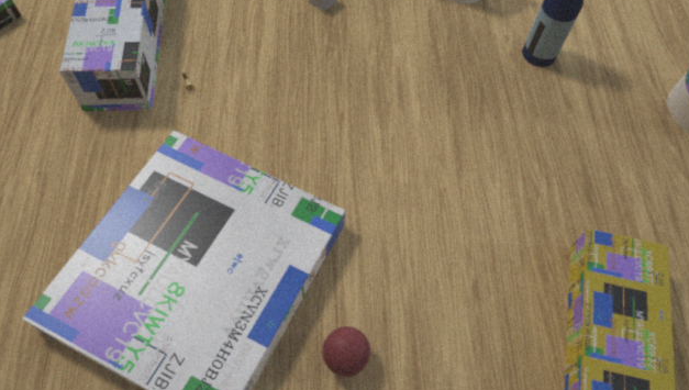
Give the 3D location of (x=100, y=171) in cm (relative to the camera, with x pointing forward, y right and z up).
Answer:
(62.7, -25.6, 2.5)

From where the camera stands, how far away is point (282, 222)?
1.864ft

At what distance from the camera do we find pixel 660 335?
0.513m

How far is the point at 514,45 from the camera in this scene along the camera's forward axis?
2.397ft

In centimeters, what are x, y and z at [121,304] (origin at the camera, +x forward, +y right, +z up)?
(52.6, -19.5, -9.6)

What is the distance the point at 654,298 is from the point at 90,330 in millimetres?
498

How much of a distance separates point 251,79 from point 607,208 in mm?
423

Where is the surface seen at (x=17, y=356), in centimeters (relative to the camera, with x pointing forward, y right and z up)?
(53.6, -29.0, -14.3)

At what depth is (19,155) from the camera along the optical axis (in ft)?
2.077

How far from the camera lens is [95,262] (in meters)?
0.544

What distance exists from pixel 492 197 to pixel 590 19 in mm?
312

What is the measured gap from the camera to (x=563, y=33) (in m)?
0.664

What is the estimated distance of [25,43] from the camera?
705 mm

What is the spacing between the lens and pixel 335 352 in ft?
1.662

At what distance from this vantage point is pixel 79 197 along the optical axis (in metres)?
0.612
